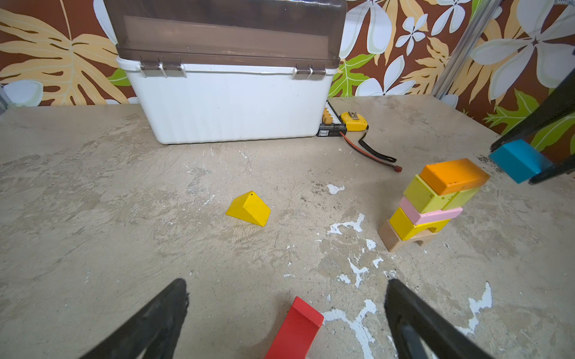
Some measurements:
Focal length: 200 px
Question: how far away is the tower from the gripper's fingertips in x, y and z? use centimetres and camera axes x forward, y left, z up, measuring from the fingertips.
Answer: (11.0, -14.9, 2.7)

